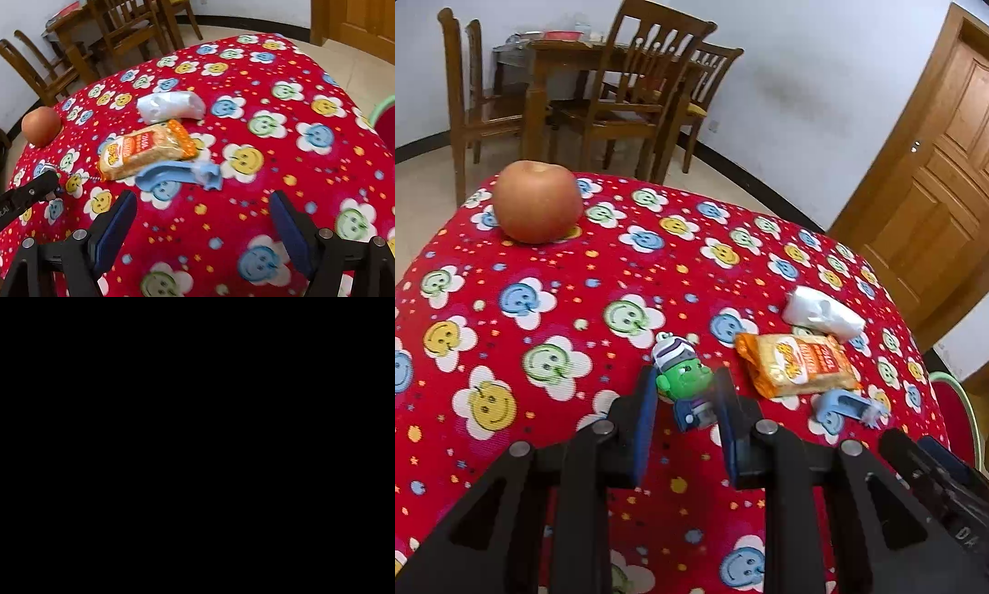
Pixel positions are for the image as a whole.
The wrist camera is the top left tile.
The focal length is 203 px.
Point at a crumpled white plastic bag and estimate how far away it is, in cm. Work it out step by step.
Location: (170, 107)
Edges: (169, 91), (172, 119)
Apparent size = sqrt((172 - 169)^2 + (119 - 91)^2) = 28 px
Real size ≈ 2.8 cm
Depth = focal length * real size / apparent size = 203 * 2.8 / 28 = 20.3 cm
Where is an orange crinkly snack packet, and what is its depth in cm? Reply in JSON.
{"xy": [147, 150], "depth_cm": 17.3}
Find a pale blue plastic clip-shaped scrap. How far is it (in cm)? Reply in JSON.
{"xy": [176, 172], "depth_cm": 17.0}
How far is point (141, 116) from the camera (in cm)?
22.1
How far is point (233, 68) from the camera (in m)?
0.267
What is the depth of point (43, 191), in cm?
13.2
